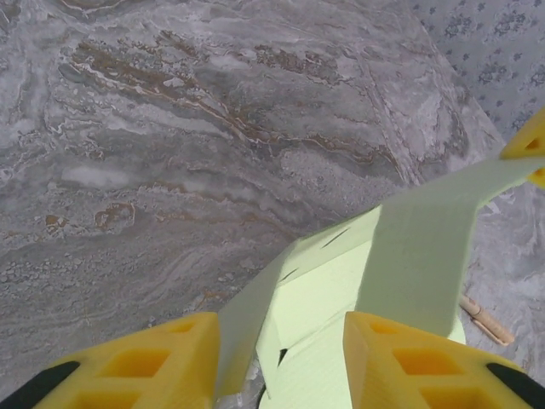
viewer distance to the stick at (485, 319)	334 mm
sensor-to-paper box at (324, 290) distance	238 mm
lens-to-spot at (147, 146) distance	214 mm
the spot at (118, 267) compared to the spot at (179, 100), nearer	the spot at (118, 267)
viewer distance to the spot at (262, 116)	285 mm
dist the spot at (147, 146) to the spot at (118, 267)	80 mm
